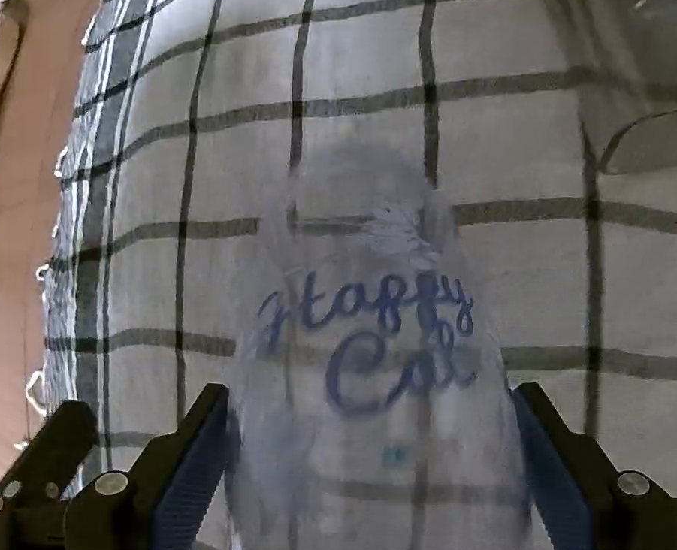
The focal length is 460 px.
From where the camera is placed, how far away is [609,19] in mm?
105

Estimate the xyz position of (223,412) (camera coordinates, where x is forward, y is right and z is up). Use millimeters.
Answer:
(105, -28, -33)

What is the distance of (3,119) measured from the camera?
34.3cm

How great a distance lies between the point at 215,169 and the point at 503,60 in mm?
137

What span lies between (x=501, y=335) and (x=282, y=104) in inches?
5.35

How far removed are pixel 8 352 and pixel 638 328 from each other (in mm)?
397

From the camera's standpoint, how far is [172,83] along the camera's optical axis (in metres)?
0.23

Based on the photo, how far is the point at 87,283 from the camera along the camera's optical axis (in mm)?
242

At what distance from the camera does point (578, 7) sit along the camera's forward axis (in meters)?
0.11

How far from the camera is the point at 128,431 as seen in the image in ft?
0.72

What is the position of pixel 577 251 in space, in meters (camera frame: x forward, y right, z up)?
(0.146, 0.083, 0.008)

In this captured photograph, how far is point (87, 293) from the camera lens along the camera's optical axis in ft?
0.79

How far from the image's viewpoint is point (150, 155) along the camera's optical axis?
22.9cm

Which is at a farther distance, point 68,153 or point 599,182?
point 68,153

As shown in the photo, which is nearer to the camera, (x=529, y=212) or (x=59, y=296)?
(x=529, y=212)

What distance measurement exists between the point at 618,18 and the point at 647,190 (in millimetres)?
64

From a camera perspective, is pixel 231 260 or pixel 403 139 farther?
pixel 231 260
